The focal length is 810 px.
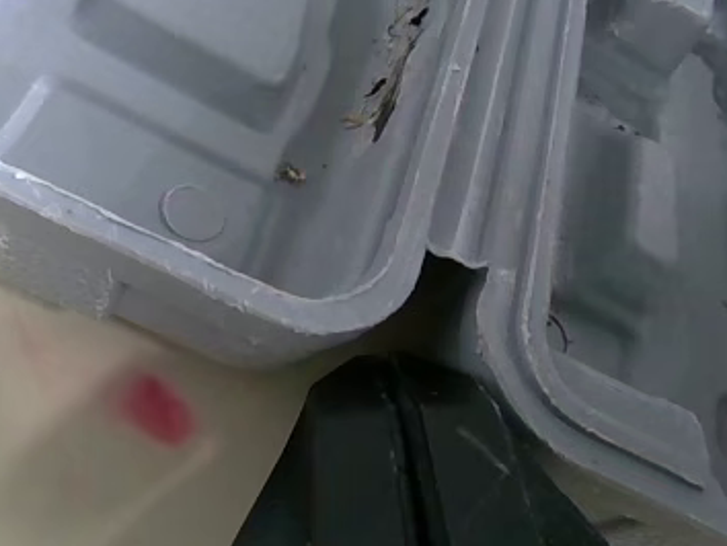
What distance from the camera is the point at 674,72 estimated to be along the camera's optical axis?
160 mm

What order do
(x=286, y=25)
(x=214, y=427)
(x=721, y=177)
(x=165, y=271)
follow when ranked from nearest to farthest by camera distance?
(x=165, y=271) < (x=214, y=427) < (x=286, y=25) < (x=721, y=177)

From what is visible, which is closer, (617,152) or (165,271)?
(165,271)

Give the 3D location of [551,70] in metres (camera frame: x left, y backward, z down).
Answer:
(-0.024, -0.108, -0.026)

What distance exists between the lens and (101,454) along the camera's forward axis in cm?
8.8

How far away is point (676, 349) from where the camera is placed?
122mm

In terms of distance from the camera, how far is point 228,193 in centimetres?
10.5

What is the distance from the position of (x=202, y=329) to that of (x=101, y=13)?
0.050 meters

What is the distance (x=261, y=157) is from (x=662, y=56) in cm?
8.4

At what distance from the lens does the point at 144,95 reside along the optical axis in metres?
0.106

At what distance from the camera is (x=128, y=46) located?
0.351 feet

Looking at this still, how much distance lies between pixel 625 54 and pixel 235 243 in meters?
0.088

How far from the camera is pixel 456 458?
69 millimetres

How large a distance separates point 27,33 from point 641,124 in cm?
10.3

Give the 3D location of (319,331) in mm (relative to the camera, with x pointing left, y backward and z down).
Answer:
(4, -76, 6)

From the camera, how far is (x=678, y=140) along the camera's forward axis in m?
0.152

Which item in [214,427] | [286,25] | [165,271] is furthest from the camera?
[286,25]

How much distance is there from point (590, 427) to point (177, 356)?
4.7 centimetres

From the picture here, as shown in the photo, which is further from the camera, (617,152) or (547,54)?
(617,152)

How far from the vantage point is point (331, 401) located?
0.076 m

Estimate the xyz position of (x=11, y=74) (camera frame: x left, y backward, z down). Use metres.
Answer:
(0.043, -0.099, -0.024)

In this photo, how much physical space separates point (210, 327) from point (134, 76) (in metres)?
0.043

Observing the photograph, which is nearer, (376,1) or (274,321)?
(274,321)
